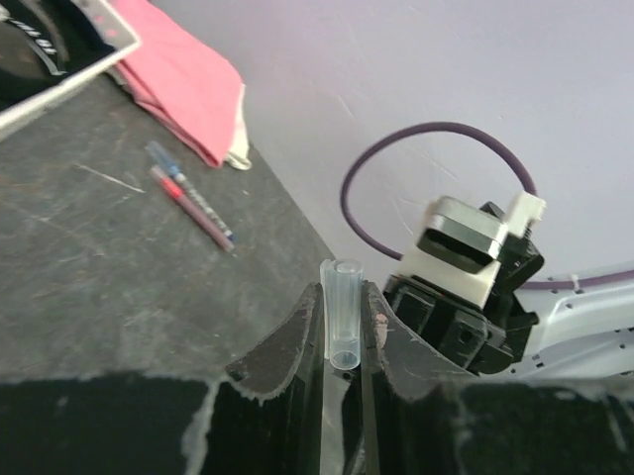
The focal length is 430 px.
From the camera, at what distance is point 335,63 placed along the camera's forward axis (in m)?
0.72

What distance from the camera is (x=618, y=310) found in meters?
0.38

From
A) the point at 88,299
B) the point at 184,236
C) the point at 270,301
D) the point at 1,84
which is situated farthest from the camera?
the point at 270,301

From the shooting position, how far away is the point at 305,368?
8.0 cm

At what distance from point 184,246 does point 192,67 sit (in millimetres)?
298

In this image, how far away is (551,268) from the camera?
73.6 cm

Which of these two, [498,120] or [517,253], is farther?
[498,120]

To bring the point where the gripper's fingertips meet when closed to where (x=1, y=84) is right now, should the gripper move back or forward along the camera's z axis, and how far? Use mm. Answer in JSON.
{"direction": "forward", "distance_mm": 78}

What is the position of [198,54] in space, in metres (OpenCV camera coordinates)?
(-0.171, -0.266, 0.636)

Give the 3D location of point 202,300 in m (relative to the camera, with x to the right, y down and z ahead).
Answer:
(-0.106, 0.059, 0.410)

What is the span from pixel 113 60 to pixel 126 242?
5.80 inches

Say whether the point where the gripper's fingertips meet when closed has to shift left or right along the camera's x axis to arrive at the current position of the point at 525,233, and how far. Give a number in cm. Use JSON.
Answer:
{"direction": "right", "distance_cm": 11.2}

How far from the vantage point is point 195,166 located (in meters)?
0.54

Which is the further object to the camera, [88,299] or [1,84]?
[88,299]

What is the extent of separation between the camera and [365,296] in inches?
4.98

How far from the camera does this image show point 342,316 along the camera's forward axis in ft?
0.47

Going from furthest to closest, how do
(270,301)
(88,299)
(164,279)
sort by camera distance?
(270,301) > (164,279) > (88,299)

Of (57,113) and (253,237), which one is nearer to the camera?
(57,113)

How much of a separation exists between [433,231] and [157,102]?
399 mm

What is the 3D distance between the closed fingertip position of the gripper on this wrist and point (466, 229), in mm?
111

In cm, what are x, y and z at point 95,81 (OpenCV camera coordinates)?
(-23.2, -16.4, 46.7)

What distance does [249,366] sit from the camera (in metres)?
0.08

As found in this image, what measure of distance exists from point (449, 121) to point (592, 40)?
0.24 m

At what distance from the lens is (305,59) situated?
734 millimetres

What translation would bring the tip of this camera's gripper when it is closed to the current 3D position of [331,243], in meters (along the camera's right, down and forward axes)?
(0.019, -0.007, 0.661)

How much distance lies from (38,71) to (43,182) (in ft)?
0.30
